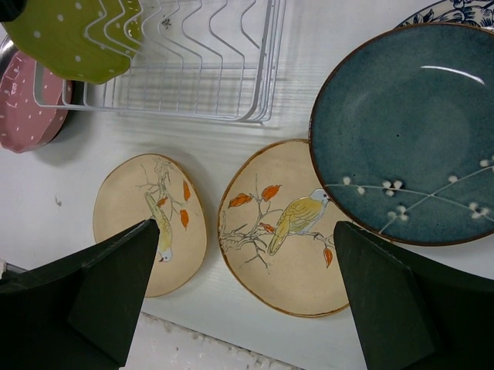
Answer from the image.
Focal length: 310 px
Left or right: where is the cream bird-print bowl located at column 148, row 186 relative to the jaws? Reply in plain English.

The cream bird-print bowl located at column 148, row 186 lies to the gripper's left.

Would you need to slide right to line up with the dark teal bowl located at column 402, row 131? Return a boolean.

True

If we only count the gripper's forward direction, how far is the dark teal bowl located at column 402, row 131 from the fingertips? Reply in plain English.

The remaining forward travel before the fingers are even with the dark teal bowl located at column 402, row 131 is 15.9 centimetres.

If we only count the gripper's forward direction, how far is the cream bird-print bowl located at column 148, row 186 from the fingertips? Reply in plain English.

Along the tool axis, the cream bird-print bowl located at column 148, row 186 sits beyond the tool tip by 20.6 centimetres.

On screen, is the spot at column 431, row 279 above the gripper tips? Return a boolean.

False.

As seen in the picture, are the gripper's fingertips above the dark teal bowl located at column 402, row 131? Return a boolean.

False.

